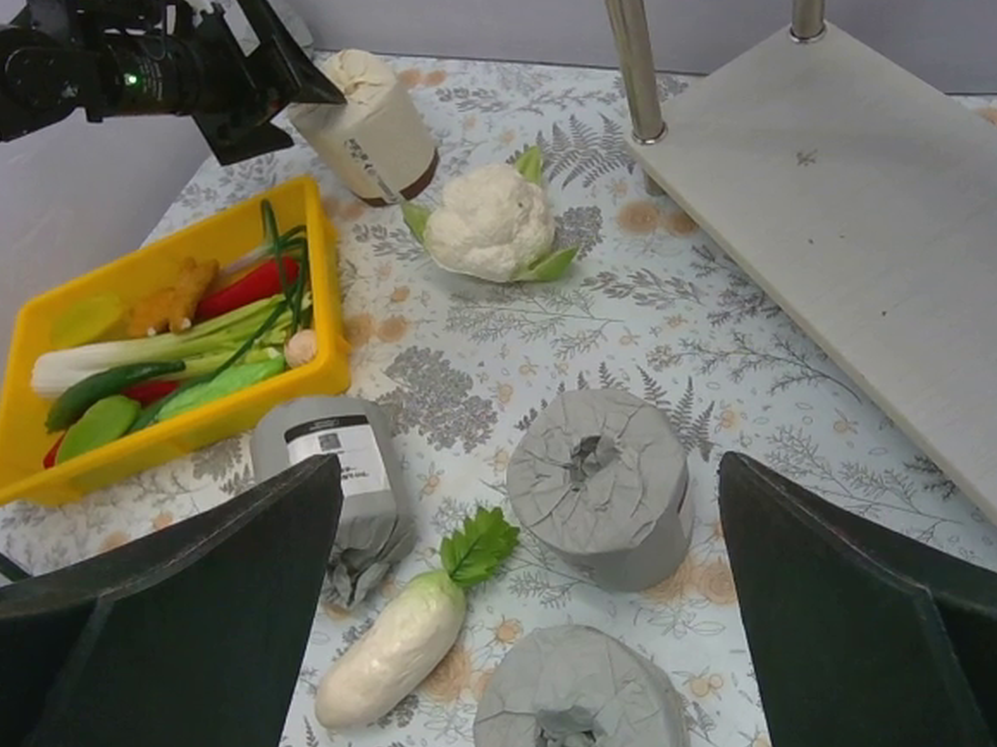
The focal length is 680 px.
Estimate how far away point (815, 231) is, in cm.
47.7
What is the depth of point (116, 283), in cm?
72.4
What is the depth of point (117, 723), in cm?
7.0
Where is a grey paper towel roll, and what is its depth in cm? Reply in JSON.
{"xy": [596, 472], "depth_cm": 39.7}
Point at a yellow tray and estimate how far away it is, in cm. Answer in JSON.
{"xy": [229, 234], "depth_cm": 71.1}
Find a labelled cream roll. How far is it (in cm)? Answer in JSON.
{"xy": [374, 140], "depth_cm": 64.5}
